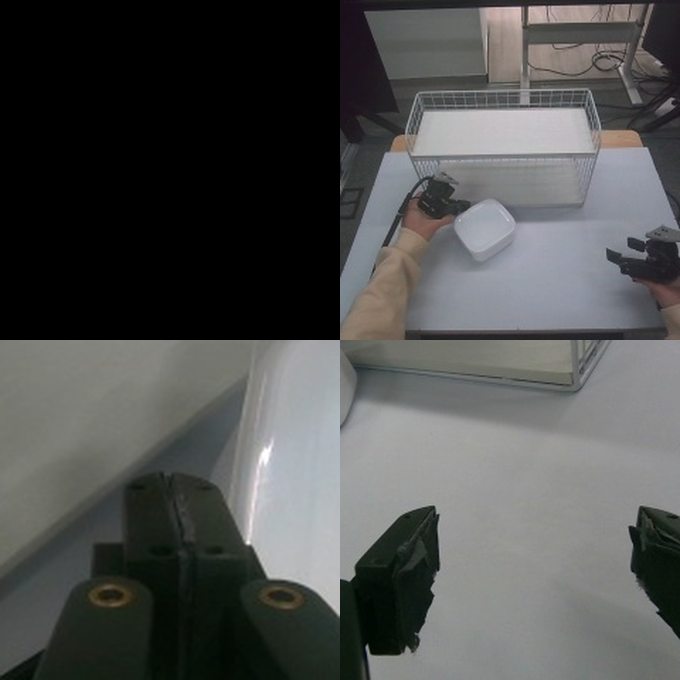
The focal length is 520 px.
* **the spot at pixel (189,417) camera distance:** 0.163 metres
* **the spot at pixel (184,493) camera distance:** 0.115 metres
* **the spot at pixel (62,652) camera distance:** 0.065 metres
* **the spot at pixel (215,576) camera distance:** 0.086 metres
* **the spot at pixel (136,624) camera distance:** 0.072 metres
